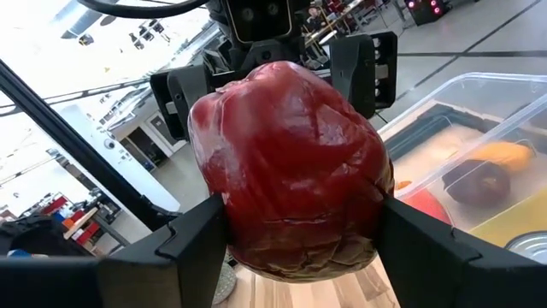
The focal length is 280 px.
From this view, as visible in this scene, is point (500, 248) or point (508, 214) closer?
point (500, 248)

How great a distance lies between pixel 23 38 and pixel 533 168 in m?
4.287

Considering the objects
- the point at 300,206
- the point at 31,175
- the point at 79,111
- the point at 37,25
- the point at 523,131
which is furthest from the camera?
the point at 31,175

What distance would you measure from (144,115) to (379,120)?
13.446 feet

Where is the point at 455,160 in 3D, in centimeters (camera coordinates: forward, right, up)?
(33.4, 22.1, -0.7)

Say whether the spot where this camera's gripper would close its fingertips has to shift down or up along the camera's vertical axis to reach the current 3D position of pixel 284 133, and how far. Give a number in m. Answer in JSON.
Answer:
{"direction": "up", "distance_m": 0.025}

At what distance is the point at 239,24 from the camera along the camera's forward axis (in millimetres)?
214

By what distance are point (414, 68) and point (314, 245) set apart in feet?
11.994

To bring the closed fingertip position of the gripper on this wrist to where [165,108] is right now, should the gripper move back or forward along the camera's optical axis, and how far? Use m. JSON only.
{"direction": "forward", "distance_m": 0.111}

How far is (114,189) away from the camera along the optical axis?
0.633 m

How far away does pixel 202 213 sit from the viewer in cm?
8.4

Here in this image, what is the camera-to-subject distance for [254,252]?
9.3cm

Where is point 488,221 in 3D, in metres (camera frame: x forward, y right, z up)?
(0.340, 0.266, -0.083)

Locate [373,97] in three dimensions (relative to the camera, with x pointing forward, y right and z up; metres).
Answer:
(0.195, 0.071, 0.040)

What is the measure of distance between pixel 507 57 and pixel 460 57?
1.698ft

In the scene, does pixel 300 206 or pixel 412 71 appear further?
pixel 412 71

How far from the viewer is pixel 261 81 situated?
91 mm

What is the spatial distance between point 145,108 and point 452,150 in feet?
17.364

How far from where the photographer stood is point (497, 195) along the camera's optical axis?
37.9cm

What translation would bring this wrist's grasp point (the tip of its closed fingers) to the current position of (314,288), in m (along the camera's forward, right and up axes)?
(0.406, 0.065, -0.232)

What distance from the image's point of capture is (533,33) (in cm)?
225.4

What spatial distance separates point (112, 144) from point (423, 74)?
12.804 feet

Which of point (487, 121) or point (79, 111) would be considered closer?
point (487, 121)

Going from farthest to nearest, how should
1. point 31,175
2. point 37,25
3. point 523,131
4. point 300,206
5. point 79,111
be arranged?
point 31,175 > point 79,111 > point 37,25 > point 523,131 > point 300,206

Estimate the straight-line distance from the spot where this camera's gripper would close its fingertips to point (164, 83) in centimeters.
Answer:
16.0

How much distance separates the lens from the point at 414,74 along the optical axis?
309.1 centimetres

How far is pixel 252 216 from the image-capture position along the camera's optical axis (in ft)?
0.287
